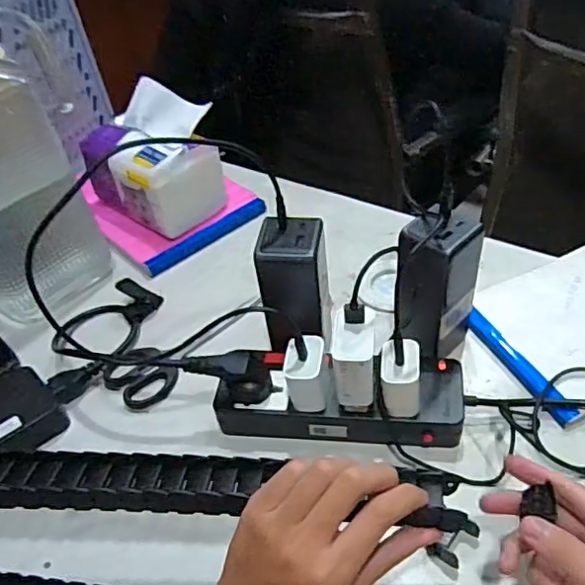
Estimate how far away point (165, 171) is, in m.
0.575
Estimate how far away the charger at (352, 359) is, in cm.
40.9
